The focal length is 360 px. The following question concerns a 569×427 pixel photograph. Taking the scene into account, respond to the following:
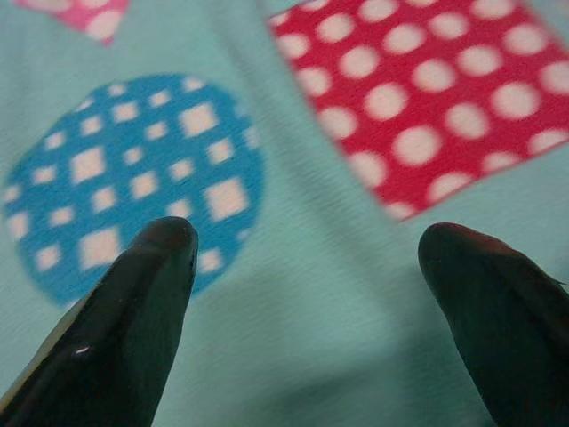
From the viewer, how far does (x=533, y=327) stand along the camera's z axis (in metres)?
0.06

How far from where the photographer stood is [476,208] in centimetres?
12.8

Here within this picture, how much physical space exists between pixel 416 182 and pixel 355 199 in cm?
2.3

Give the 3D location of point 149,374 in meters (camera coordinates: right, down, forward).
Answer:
(-0.027, 0.031, 0.069)

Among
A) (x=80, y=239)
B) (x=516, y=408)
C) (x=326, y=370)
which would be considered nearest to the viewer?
(x=516, y=408)

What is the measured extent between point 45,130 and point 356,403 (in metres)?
0.17

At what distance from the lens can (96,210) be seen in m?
0.14

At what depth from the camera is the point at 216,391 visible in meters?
0.12

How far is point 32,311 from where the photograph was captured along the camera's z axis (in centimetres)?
13.2

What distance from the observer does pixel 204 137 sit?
0.486 feet

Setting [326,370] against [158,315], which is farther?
[326,370]

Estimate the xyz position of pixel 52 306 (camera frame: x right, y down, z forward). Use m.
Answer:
(-0.088, 0.034, 0.132)

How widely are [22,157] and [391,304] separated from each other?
0.16 m

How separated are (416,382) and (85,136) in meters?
0.16

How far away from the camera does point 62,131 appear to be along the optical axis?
0.16m

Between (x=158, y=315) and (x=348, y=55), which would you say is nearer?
(x=158, y=315)

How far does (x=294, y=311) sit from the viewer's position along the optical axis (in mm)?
121

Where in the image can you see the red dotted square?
[427, 99]
